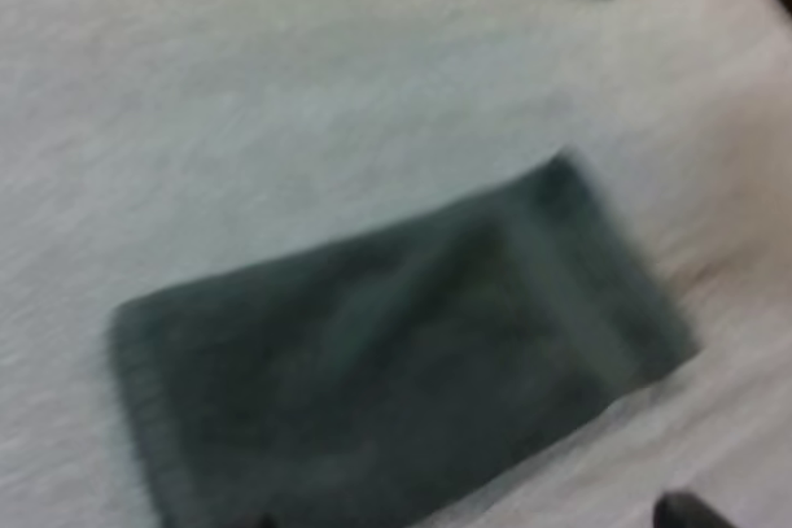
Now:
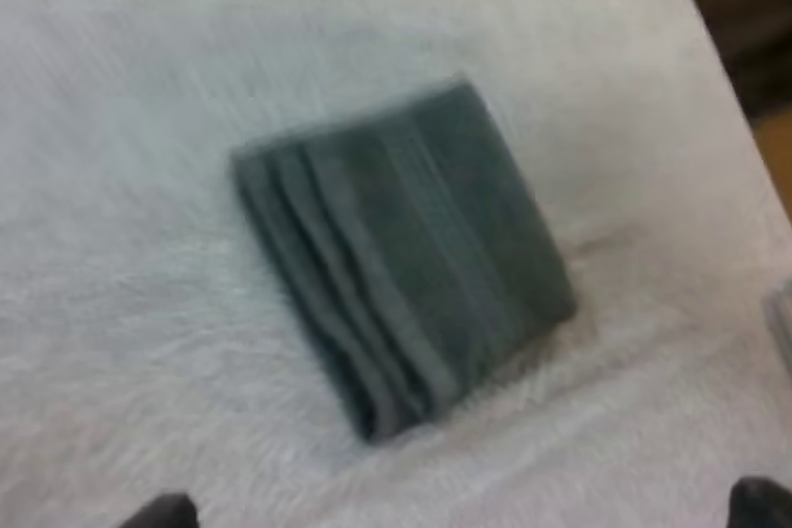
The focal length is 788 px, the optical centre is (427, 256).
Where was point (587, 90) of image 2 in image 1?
[688, 120]
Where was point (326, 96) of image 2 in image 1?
[437, 165]
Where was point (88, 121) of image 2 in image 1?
[251, 213]
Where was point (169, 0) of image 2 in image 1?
[301, 114]
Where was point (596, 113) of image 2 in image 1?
[701, 138]
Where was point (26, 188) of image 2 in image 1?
[210, 269]
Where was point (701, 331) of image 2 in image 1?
out of view
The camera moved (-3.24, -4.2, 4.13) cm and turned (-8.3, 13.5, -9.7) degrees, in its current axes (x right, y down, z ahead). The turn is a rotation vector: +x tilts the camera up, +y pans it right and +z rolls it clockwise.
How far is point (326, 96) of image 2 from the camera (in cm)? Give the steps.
Match in image 1: (437, 165)
Lens distortion: small
With the camera's turn undone = (437, 165) rotated by (8.3, -13.5, 9.7) degrees = (273, 30)
Parallax in y = 30 - 96 = -66 px
Pixels from centre = 30 - 256 = -226 px
Depth = (focal length · move down - pixels from centre · move ahead) / parallax = (788 · (-4.2) - (-226) · 4.13) / (-66) = (-3309.6 - (-933.38)) / (-66) = -2376.22 / (-66) = 36.0 cm
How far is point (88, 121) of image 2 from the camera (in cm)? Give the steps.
Match in image 1: (251, 213)
Lens distortion: small
With the camera's turn undone = (251, 213) rotated by (8.3, -13.5, 9.7) degrees = (57, 38)
Parallax in y = 38 - 121 = -83 px
Pixels from centre = 38 - 256 = -218 px
Depth = (focal length · move down - pixels from centre · move ahead) / parallax = (788 · (-4.2) - (-218) · 4.13) / (-83) = (-3309.6 - (-900.34)) / (-83) = -2409.26 / (-83) = 29.0 cm
